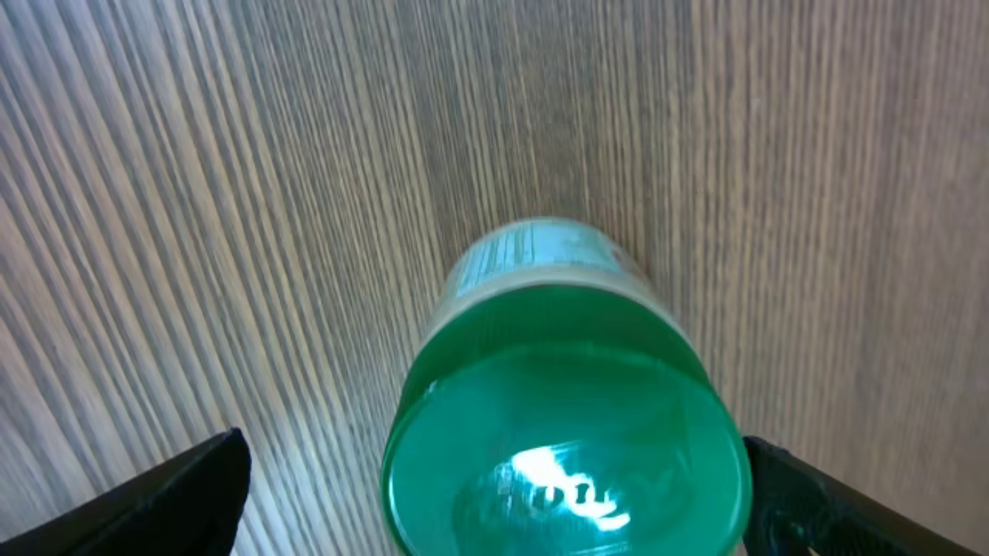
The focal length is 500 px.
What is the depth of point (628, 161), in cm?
15.1
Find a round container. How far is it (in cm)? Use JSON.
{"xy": [564, 453], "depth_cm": 8.2}
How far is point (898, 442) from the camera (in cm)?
18.2
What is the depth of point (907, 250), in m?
0.16
